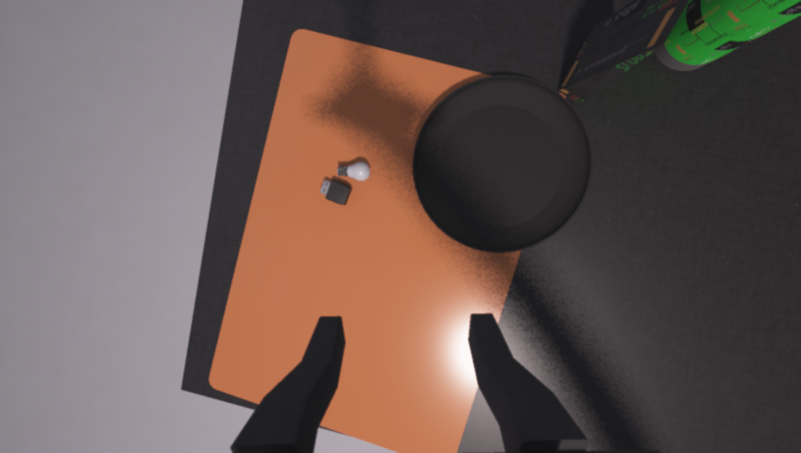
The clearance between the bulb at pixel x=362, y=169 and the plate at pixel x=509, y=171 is 1.9 in.
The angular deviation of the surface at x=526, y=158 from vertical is 90 deg.
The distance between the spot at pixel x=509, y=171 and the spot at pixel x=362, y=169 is 6.2 in.
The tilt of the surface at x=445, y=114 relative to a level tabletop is 25 deg.
